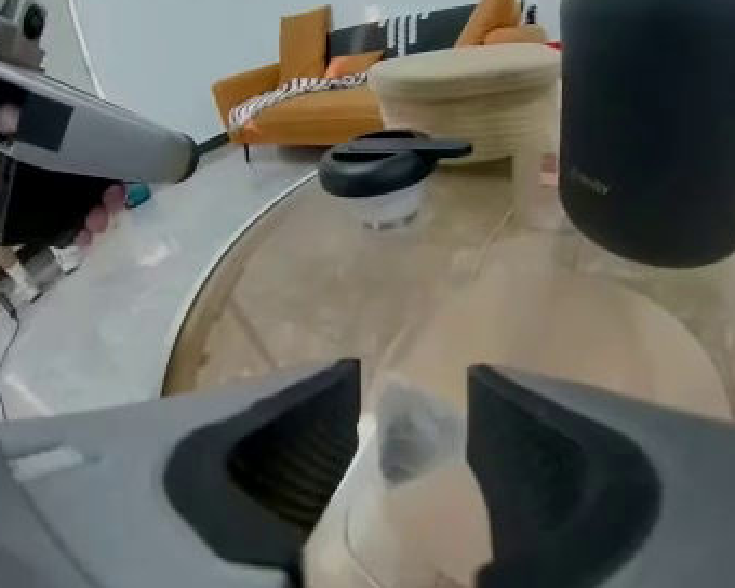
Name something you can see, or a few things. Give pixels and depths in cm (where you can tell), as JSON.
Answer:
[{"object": "tea bag", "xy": [411, 435]}, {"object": "teapot", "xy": [682, 72], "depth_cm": 7.5}]

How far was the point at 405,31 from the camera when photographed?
1.298 metres

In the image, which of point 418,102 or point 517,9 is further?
point 517,9

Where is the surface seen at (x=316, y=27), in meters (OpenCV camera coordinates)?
(-0.352, -1.543, 1.512)

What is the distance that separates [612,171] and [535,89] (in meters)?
0.172

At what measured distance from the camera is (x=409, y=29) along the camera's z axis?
128.2cm

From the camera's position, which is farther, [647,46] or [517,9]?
[517,9]

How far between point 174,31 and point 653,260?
298.1 centimetres

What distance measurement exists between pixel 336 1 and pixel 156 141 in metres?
2.050

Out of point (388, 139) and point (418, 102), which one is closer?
point (388, 139)

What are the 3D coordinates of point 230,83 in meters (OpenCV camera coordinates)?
(-0.846, -1.173, 1.588)

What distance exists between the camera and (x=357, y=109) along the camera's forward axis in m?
1.145

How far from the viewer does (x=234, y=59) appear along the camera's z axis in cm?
207.3

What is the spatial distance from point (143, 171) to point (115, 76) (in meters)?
2.720

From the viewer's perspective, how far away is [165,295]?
111.2 cm

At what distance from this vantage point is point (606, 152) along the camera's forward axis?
129mm

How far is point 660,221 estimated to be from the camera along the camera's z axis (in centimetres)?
12.4

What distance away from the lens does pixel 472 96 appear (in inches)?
9.55
